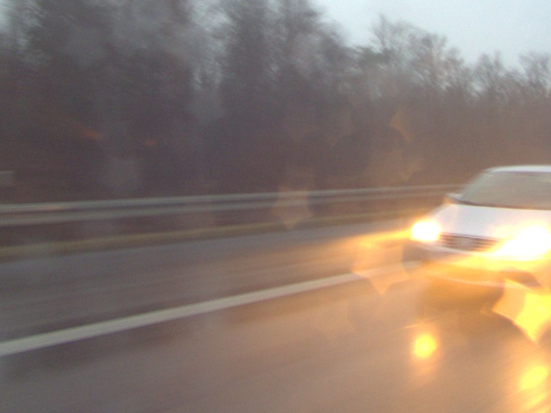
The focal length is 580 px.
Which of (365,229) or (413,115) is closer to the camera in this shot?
(365,229)

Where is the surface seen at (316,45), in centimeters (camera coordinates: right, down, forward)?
(303, -1165, 4317)

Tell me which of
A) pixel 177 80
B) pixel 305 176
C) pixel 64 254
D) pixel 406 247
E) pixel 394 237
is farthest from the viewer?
pixel 177 80

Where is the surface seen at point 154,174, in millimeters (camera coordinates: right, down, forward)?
(-6213, -1575, 29240)

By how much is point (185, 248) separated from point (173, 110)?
2463 cm

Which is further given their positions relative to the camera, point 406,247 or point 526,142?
point 526,142

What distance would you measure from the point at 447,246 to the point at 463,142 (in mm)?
48009

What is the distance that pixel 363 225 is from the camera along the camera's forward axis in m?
13.6

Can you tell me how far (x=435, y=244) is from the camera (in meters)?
7.11

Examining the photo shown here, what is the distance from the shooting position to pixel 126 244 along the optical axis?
9943 millimetres

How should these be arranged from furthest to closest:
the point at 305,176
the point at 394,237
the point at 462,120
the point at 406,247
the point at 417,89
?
the point at 417,89 → the point at 462,120 → the point at 305,176 → the point at 394,237 → the point at 406,247

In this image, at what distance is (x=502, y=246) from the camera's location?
6.58 metres

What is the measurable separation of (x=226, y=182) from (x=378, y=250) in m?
27.2

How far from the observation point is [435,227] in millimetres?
7459

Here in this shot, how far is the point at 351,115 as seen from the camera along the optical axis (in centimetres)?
5541

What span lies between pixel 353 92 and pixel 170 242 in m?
41.5

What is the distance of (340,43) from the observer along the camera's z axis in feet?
144

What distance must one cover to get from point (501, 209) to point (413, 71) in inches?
2686

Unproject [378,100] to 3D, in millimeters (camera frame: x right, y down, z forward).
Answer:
(9378, -9443, 53764)

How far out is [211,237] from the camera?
36.3 ft

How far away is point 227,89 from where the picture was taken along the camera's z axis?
117ft

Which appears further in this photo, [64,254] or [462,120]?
[462,120]

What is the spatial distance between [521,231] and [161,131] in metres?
24.9
